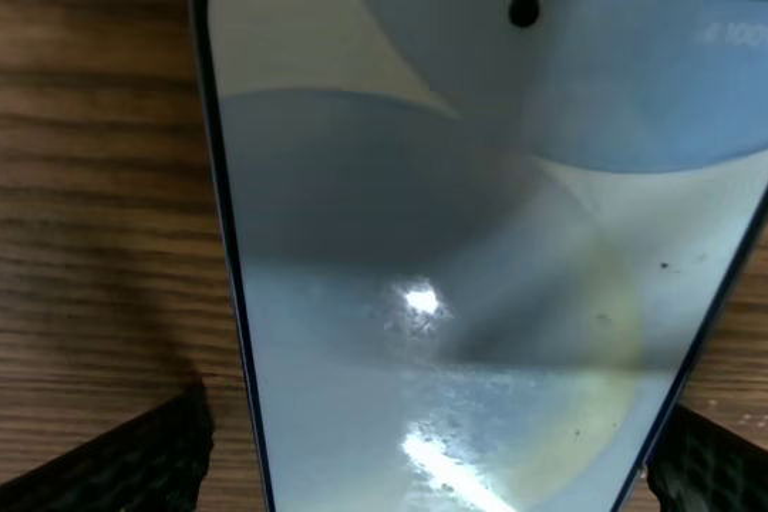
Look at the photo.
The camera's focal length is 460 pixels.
(1) Lateral shift needed to align the end effector with the phone? Give it in inches.
Solution: 0.4 inches right
(2) In the wrist camera's image, what's the vertical gap between the phone and the gripper's pointing direction?
A) 2.2 inches up
B) 2.2 inches down
Solution: A
